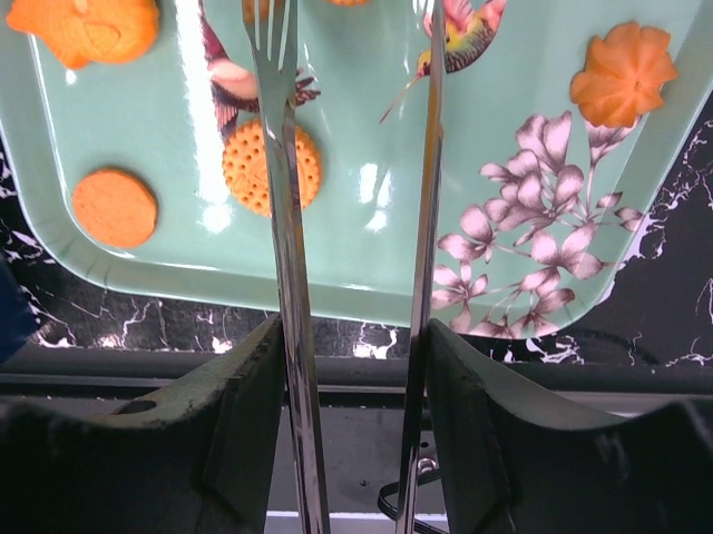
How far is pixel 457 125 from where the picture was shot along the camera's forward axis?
207 mm

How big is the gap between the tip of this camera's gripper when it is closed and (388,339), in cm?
13.3

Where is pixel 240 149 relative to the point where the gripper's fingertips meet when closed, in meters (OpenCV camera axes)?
(-0.054, -0.076, 0.053)

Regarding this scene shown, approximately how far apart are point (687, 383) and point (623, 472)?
0.334 meters

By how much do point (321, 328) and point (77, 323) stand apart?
0.154m

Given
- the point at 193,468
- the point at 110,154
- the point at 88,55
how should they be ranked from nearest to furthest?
the point at 193,468, the point at 88,55, the point at 110,154

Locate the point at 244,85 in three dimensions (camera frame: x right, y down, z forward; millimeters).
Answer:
(-53, -85, 198)

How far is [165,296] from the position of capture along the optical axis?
0.241 meters

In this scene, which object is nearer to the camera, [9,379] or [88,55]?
[88,55]

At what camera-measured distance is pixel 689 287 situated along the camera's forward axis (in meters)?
0.260

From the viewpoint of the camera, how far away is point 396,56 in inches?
7.53

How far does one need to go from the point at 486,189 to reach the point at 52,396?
31.7 cm

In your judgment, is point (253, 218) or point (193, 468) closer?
point (193, 468)

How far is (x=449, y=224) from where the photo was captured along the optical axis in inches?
9.18

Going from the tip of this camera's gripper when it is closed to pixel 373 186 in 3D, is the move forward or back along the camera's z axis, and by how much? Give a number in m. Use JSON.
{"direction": "forward", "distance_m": 0.073}

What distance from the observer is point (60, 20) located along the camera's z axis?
17.3 centimetres

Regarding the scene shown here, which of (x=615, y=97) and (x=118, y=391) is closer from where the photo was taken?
(x=615, y=97)

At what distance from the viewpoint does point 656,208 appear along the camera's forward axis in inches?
9.26

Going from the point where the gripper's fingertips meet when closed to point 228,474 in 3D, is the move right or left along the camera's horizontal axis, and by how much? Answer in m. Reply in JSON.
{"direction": "left", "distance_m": 0.022}

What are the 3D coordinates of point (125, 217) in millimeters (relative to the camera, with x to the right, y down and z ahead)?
(-123, -28, 226)

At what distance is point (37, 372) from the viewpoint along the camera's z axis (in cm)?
30.0

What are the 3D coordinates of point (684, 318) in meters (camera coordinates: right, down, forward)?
(0.203, 0.030, 0.271)

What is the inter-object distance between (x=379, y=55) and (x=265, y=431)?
162mm

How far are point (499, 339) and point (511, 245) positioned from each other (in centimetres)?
7.0

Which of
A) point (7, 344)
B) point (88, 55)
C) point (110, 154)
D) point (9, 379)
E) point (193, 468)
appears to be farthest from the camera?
point (9, 379)

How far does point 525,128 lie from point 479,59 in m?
0.040

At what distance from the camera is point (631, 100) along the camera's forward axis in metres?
0.188
